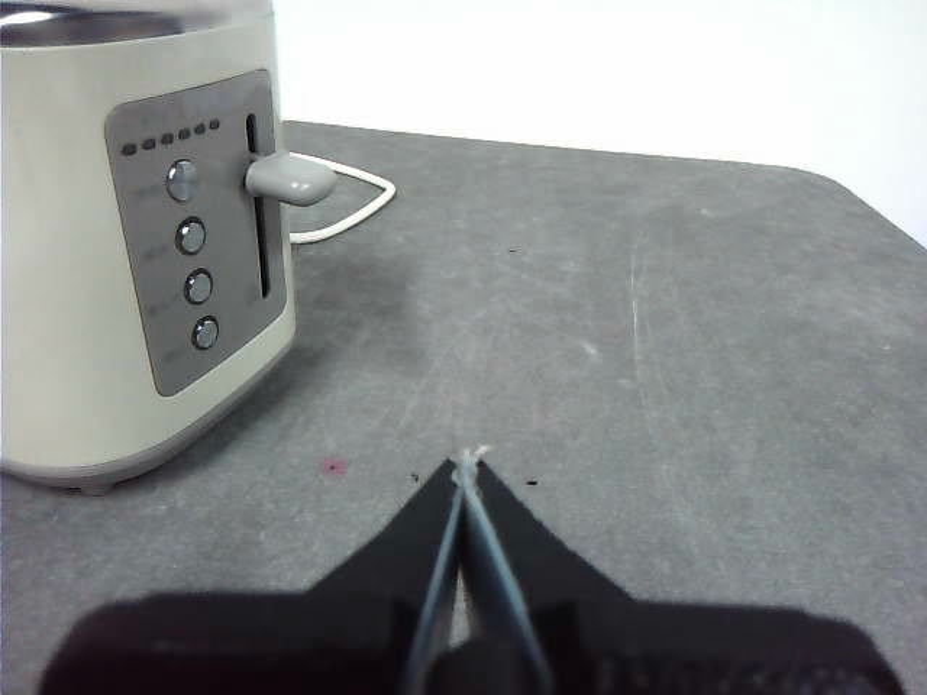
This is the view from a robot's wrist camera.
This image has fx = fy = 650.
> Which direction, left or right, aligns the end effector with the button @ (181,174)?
Left
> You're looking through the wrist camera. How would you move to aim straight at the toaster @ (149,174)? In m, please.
0.106 m left, 0.047 m up
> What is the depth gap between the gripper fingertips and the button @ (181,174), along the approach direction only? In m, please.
0.118 m
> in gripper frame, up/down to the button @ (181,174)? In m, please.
0.046 m up
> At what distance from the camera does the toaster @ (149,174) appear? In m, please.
0.214 m
